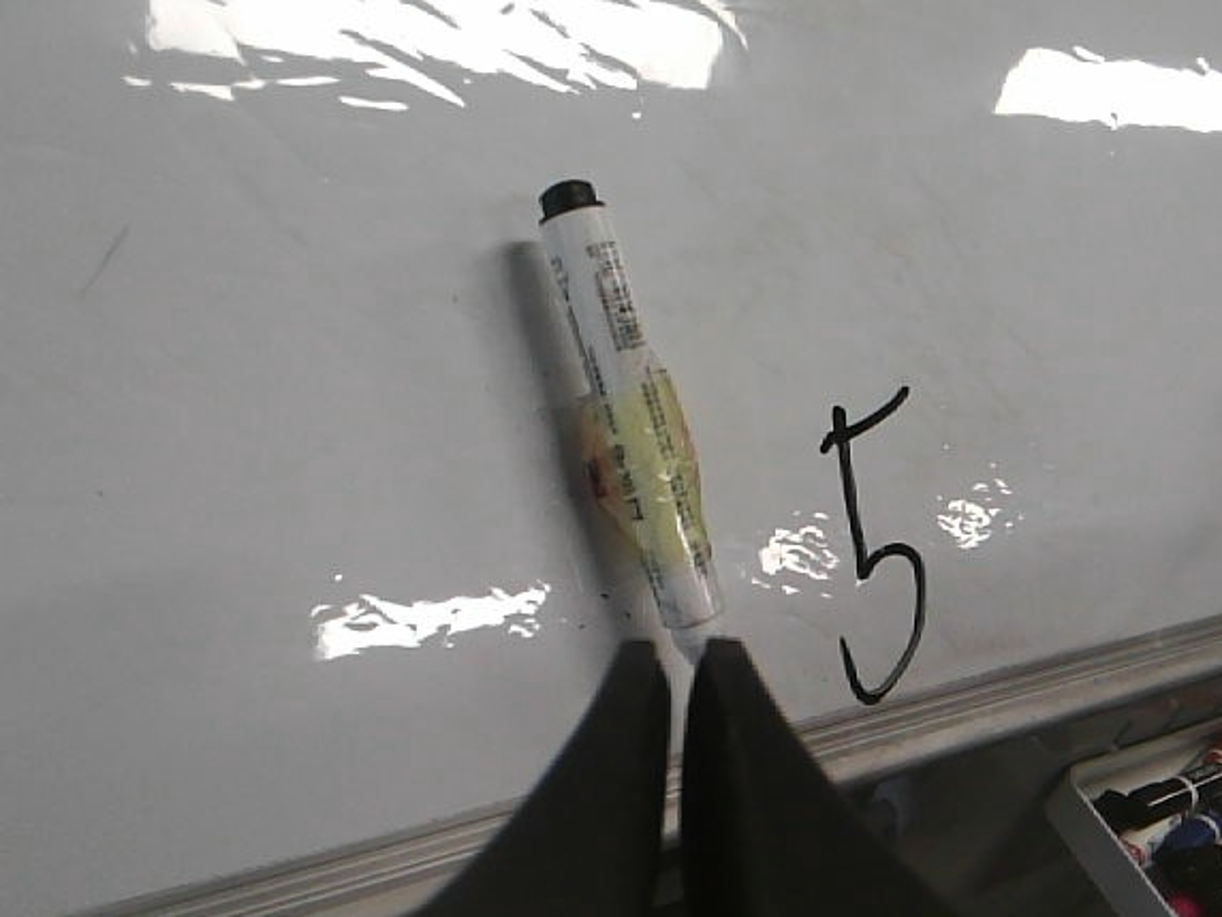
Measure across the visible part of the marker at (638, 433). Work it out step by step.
True size ≈ 10.6 cm
Edges: (576, 183), (687, 626)
Apparent size = √((687 − 576)² + (626 − 183)²) = 457 px
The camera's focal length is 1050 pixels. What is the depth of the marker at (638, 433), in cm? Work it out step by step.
Depth = focal length × true size ÷ apparent size = 1050 × 10.6 ÷ 457 = 24.4 cm
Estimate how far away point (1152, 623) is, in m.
0.355
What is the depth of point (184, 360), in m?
0.219
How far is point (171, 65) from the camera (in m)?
0.223
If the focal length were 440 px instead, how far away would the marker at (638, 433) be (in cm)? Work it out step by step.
Depth = focal length × true size ÷ apparent size = 440 × 10.6 ÷ 457 = 10.2 cm
